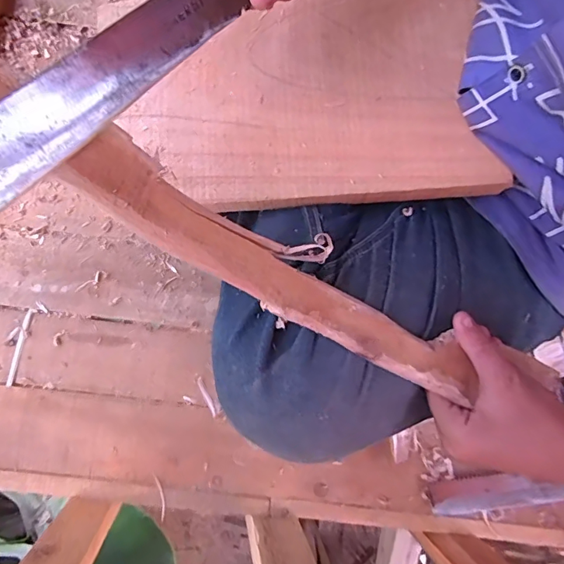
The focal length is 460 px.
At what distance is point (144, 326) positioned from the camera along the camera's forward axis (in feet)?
1.740

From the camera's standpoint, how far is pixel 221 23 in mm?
259

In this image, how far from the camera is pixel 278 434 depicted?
1.048ft

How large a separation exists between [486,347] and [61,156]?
0.303 metres

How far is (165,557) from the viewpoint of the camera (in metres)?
1.083

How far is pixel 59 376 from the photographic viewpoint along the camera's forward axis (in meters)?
0.503

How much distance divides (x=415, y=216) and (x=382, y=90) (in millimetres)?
104

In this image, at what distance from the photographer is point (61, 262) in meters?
0.511

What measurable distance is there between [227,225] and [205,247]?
2.0 cm

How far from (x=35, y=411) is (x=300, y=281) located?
1.233 ft

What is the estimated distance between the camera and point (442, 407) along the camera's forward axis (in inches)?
14.22

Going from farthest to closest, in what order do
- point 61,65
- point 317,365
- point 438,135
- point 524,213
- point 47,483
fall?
point 47,483 > point 524,213 > point 438,135 > point 317,365 > point 61,65

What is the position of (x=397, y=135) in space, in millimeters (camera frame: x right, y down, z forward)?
(88, -115, 361)

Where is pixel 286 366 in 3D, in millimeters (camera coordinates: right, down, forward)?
(1, 55, 317)

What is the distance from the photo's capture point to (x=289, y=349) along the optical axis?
1.061 feet

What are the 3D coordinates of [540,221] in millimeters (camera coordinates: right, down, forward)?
(201, -51, 394)

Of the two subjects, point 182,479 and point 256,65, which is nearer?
point 256,65

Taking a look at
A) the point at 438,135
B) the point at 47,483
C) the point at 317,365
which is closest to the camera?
the point at 317,365

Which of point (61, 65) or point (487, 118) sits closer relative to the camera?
point (61, 65)

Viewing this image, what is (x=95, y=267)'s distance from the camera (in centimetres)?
51.7

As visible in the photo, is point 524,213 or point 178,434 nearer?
point 524,213

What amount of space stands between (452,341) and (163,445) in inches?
13.24

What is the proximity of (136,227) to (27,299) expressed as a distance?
0.335 metres
